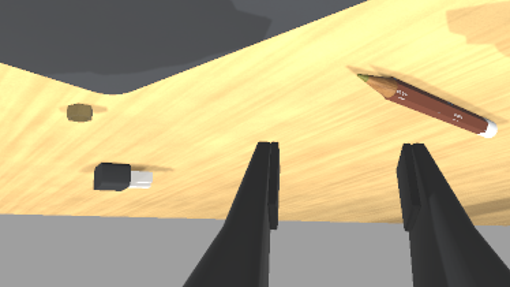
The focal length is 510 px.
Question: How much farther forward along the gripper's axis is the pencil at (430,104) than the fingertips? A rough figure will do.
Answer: 3in from the fingertips.

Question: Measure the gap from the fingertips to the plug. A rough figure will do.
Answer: 9in, roughly.

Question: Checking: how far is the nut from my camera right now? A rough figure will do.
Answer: I'd say 9in.

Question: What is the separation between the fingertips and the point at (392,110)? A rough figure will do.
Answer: Distance is 6in.

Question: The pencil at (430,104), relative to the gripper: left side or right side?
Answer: Going by the photo, right.

